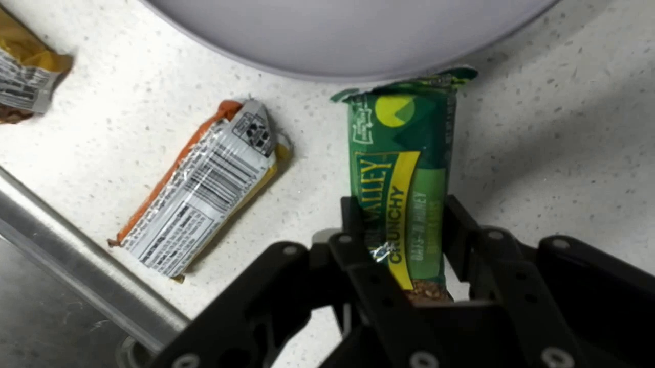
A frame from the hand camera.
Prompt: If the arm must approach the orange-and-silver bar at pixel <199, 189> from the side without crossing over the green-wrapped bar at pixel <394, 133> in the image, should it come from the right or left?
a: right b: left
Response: b

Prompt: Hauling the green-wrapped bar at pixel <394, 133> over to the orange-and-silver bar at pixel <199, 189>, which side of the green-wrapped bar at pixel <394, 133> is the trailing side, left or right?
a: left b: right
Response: b

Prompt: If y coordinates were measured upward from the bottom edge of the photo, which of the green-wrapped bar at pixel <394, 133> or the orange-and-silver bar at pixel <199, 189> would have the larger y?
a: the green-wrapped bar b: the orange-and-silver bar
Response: a

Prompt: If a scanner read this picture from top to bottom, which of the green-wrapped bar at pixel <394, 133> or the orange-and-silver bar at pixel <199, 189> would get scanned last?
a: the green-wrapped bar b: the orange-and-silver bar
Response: b

